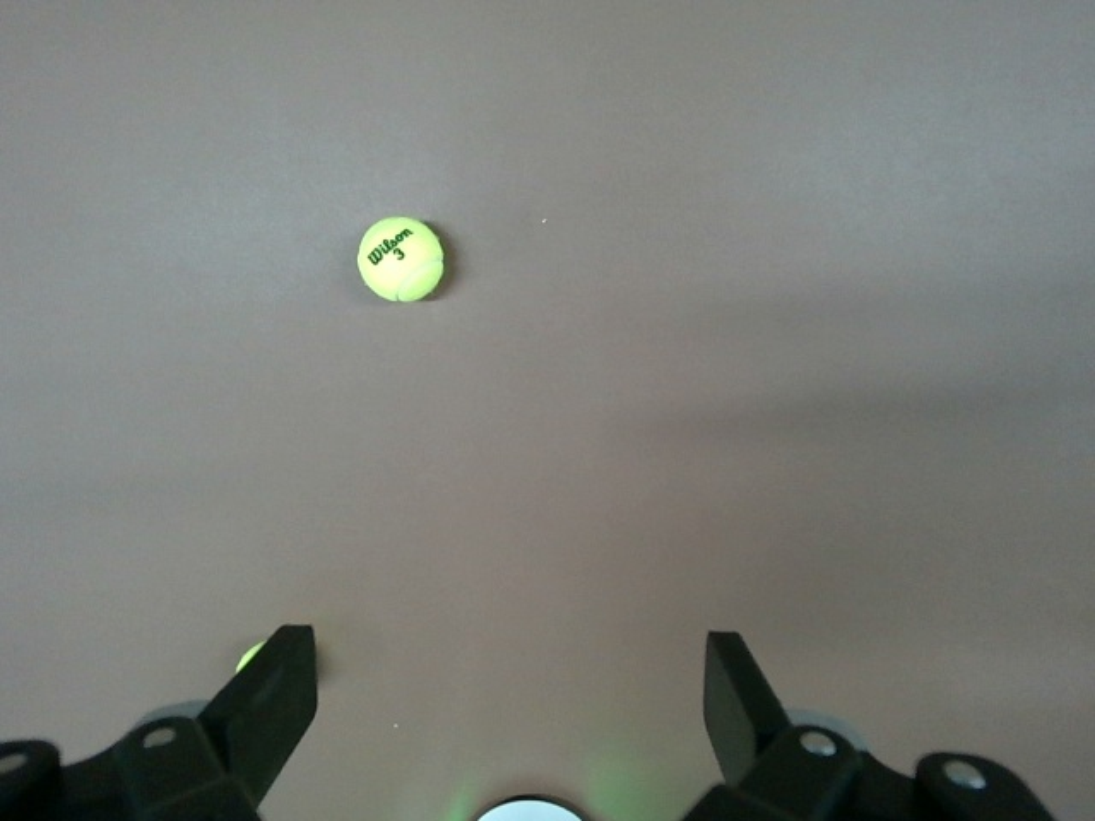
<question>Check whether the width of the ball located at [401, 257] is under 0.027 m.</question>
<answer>no</answer>
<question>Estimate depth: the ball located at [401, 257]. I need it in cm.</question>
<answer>approx. 52.0 cm</answer>
